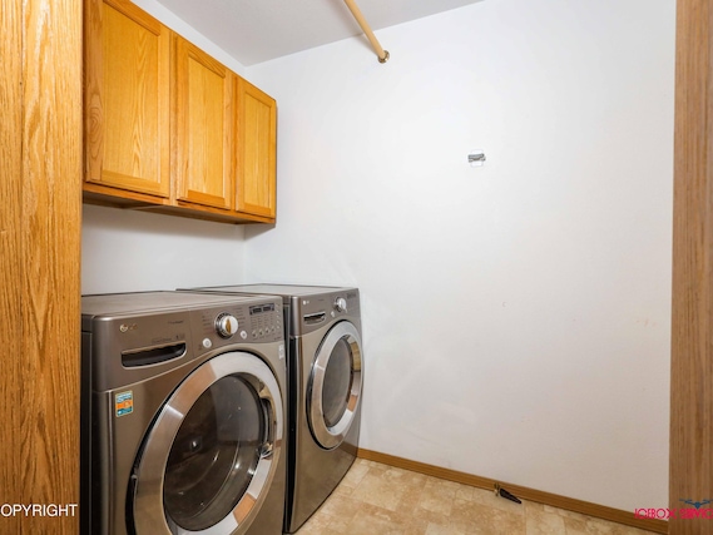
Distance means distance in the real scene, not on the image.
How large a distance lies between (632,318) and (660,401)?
1.20ft

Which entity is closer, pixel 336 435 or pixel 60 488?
pixel 60 488

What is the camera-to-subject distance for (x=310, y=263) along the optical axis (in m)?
2.19

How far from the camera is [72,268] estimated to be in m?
0.72

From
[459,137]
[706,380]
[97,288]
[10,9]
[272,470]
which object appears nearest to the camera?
[706,380]

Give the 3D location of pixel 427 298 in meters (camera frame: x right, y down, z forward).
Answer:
(0.39, 0.17, 1.93)

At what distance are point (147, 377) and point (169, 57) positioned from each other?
4.41ft

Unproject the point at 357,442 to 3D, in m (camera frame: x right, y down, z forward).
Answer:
(0.00, 1.04, 2.05)

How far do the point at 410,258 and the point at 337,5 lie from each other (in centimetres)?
139

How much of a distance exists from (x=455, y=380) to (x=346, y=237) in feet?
3.30

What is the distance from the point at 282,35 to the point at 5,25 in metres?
1.72

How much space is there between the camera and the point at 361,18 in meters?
1.69

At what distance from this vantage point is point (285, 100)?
2269mm

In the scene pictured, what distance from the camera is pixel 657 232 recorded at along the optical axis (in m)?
1.57

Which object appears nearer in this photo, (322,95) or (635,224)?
(635,224)

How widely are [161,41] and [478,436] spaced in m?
2.37

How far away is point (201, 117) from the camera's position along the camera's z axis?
63.7 inches

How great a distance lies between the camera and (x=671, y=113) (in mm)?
1537

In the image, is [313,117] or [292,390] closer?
[292,390]

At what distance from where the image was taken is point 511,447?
1783 mm

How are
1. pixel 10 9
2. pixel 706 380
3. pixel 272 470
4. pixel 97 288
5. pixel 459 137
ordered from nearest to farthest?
pixel 706 380 < pixel 10 9 < pixel 272 470 < pixel 97 288 < pixel 459 137

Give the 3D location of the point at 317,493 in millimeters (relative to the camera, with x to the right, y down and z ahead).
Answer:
(-182, 1037, 1588)

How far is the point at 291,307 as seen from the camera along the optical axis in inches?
56.9
